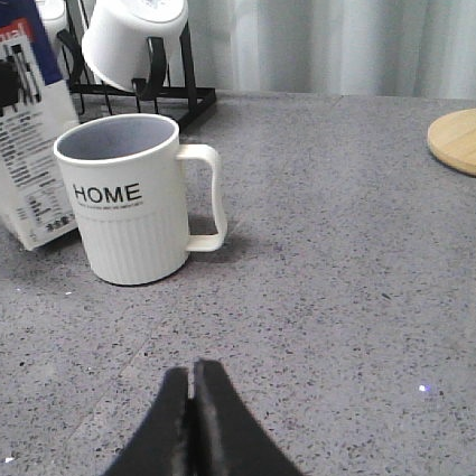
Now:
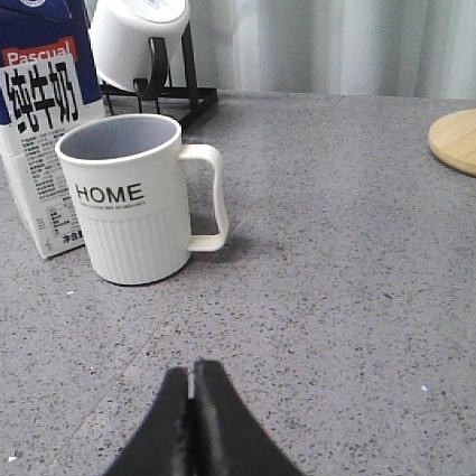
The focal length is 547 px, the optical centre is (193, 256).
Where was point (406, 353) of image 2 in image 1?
[404, 353]
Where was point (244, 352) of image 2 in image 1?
[242, 352]
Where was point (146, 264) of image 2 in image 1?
[144, 265]
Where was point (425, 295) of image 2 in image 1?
[423, 295]
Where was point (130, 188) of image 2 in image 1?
[128, 188]
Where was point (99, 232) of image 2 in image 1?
[97, 232]
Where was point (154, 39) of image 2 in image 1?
[152, 39]
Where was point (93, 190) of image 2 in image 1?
[91, 191]
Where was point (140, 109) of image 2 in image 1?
[139, 109]
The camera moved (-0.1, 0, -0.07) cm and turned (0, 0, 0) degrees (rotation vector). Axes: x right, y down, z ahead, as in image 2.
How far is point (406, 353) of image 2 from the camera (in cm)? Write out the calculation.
Match in image 1: (404, 353)
Lens distortion: small
Without the rotation = (404, 353) rotated by (0, 0, 0) degrees = (404, 353)
Disparity in x = 404 − 406 = -2 px, too small to triangulate
Depth ≈ 29.5 cm
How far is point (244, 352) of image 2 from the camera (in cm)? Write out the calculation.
Match in image 1: (242, 352)
Lens distortion: small
Without the rotation = (242, 352) rotated by (0, 0, 0) degrees = (242, 352)
Disparity in x = 242 − 244 = -2 px, too small to triangulate
Depth ≈ 31.2 cm
